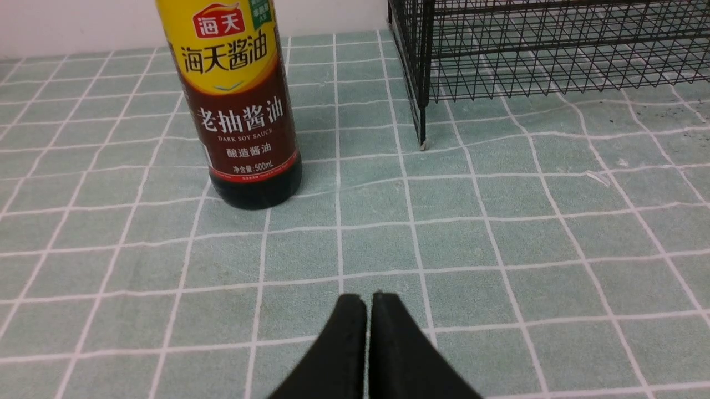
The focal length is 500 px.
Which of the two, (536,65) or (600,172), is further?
(536,65)

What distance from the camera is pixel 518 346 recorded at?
26.3 cm

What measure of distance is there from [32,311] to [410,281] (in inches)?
8.60

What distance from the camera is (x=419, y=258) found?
1.023 feet

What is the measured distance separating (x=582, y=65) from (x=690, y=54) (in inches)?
4.89

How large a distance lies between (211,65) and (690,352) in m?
0.293

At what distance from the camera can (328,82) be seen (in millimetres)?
493

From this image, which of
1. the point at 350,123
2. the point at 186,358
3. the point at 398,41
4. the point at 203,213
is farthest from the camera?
the point at 398,41

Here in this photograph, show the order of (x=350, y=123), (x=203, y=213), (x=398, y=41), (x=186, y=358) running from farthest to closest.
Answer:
(x=398, y=41), (x=350, y=123), (x=203, y=213), (x=186, y=358)

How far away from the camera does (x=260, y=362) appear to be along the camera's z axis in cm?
25.9

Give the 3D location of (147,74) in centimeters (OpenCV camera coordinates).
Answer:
(-21.6, -13.5, 51.7)

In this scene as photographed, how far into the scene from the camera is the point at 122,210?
355 millimetres

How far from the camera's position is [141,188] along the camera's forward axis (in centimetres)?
37.3

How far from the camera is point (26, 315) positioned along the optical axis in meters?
0.286

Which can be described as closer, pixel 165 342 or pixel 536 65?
pixel 165 342

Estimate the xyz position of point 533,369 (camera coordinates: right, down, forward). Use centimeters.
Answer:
(8.8, 8.2, 25.3)

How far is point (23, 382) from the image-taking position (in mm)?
253

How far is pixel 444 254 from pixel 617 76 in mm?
303

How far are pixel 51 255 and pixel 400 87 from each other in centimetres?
32.0

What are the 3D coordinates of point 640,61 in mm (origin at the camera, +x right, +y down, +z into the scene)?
(287, -147, 511)

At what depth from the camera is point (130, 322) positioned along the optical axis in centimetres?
28.0

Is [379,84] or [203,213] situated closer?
[203,213]

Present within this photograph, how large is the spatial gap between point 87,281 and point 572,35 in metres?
0.529
